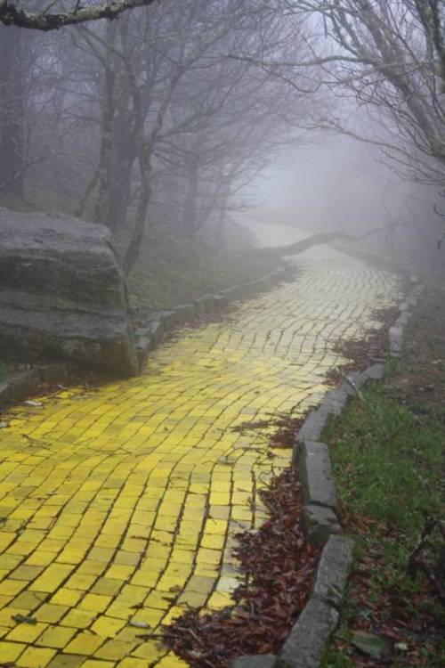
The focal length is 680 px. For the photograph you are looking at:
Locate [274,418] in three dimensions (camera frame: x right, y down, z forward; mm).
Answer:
(472, 762, 6207)

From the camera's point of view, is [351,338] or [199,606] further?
[351,338]

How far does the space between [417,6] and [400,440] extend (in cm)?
361

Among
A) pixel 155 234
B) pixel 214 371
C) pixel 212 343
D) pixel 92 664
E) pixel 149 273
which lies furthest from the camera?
pixel 155 234

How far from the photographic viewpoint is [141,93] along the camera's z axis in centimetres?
1370

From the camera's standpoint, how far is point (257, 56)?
11.6m

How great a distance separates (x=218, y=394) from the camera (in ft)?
22.7

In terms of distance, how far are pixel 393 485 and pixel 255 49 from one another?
1240 cm

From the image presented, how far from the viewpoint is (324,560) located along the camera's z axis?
3564 mm

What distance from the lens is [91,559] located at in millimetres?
3771

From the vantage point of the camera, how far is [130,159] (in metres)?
14.1

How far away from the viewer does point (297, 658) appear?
110 inches

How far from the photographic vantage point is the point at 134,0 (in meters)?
3.15

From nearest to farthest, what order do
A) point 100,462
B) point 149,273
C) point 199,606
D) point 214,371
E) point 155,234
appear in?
point 199,606
point 100,462
point 214,371
point 149,273
point 155,234

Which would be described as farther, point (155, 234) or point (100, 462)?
point (155, 234)

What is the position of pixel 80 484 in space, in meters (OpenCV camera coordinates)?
(-0.98, 1.04, 4.71)

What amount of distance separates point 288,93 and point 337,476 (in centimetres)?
1340

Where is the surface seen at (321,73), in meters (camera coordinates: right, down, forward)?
(3.40, -8.91, 23.44)

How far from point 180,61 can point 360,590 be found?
32.1 feet

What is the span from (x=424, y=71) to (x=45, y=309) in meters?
4.63

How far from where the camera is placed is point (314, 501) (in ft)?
13.7

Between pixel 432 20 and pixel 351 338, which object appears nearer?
pixel 432 20

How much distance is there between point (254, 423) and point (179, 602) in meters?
2.72
